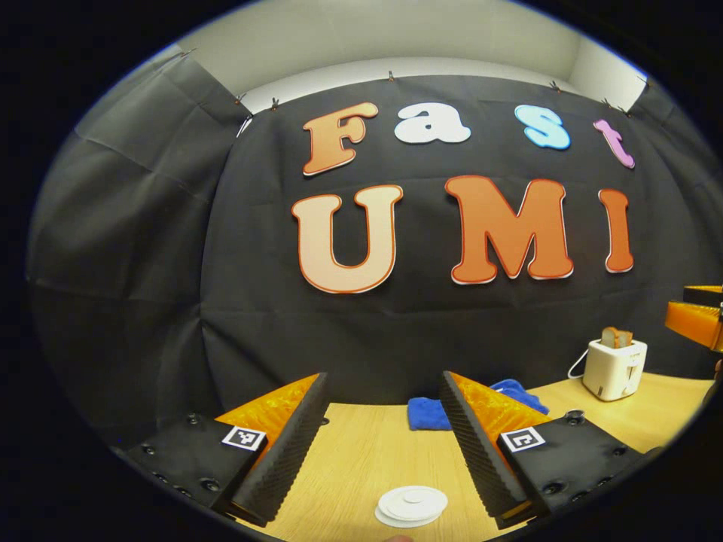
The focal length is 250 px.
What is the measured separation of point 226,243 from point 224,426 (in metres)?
0.760

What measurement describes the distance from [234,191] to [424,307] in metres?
0.764

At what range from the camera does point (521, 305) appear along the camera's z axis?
525mm

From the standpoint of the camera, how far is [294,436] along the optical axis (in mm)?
77

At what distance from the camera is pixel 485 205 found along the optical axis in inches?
21.69

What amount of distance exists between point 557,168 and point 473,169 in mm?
301

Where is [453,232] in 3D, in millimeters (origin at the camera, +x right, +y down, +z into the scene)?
(234, -113, 581)

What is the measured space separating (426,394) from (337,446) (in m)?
0.313

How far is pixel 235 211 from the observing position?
0.719m

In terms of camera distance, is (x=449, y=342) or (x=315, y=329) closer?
(x=449, y=342)

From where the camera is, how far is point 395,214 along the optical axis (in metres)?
0.624

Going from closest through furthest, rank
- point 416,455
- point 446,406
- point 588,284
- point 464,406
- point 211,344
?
point 464,406, point 446,406, point 416,455, point 588,284, point 211,344

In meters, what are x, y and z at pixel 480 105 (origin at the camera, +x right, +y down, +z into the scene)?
(0.402, -0.680, 0.579)

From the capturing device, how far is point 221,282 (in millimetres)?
673

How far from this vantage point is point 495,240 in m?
0.542

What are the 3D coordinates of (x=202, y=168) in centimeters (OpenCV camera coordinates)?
(-56.9, -40.7, 64.3)

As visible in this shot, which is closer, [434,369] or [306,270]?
[434,369]

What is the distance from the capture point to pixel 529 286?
517 millimetres

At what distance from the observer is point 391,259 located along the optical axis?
62.1 centimetres

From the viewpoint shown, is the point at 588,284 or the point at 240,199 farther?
the point at 240,199

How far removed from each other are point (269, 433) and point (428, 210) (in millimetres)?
623

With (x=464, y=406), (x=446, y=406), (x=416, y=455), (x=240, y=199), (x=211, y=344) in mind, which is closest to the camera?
(x=464, y=406)

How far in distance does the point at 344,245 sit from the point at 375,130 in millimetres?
451
